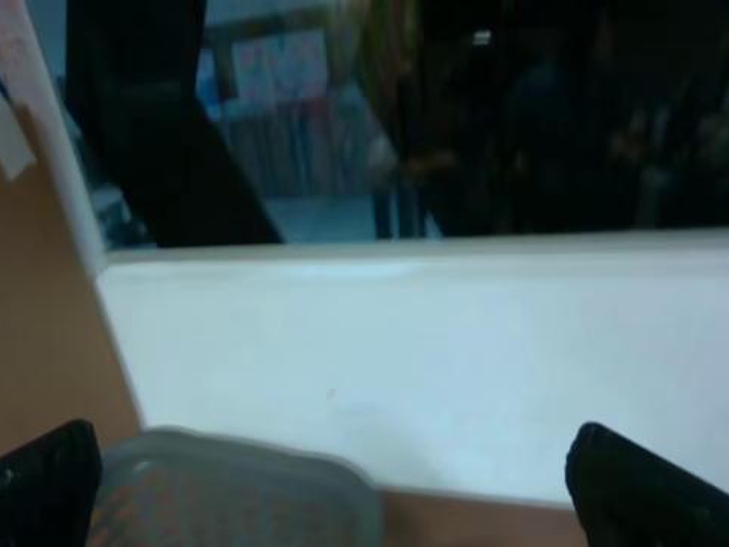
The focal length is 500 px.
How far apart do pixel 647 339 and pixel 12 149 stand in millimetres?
787

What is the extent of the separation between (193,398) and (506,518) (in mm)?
497

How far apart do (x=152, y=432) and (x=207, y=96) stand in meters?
0.41

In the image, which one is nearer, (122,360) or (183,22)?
(183,22)

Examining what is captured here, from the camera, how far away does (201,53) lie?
600 millimetres

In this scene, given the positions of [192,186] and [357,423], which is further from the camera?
[357,423]

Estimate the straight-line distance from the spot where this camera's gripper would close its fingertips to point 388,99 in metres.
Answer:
0.55

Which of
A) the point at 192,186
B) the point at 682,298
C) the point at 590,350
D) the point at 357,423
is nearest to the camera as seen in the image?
the point at 682,298

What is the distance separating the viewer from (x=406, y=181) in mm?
621

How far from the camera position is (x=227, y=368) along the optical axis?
73.6 centimetres

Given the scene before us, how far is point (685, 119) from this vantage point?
1.807ft

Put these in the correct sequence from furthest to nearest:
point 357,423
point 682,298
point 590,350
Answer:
1. point 357,423
2. point 590,350
3. point 682,298

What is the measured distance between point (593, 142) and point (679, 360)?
26.8 centimetres

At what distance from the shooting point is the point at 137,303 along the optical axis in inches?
28.46

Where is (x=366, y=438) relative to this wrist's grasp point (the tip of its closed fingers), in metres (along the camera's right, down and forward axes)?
(0.010, 0.210, 0.637)

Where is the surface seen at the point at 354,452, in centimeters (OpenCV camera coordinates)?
(-1.6, 27.0, 74.6)

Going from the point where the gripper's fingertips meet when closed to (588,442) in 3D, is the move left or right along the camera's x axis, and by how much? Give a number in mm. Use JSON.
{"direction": "right", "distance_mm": 49}

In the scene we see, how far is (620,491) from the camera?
0.272ft

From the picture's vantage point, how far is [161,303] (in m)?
0.71

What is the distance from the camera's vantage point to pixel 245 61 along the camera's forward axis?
1.949ft

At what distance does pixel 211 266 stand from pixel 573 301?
18.17 inches

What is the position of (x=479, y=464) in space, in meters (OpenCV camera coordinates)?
(0.160, 0.268, 0.704)

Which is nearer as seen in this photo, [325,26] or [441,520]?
[325,26]

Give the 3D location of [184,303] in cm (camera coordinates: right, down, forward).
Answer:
(-26.4, 4.3, 70.5)

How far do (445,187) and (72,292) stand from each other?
0.53 meters

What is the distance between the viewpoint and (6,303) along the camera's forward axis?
56.0 cm

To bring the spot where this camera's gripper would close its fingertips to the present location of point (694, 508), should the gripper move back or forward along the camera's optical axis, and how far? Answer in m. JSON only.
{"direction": "back", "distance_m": 0.027}
